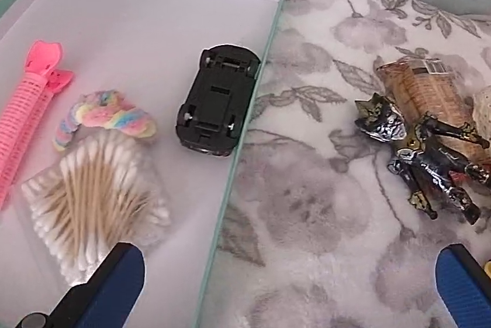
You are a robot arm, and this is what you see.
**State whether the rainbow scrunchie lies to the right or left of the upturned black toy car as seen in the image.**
left

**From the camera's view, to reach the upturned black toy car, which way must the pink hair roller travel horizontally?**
right

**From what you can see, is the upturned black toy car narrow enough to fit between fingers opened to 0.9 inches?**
no

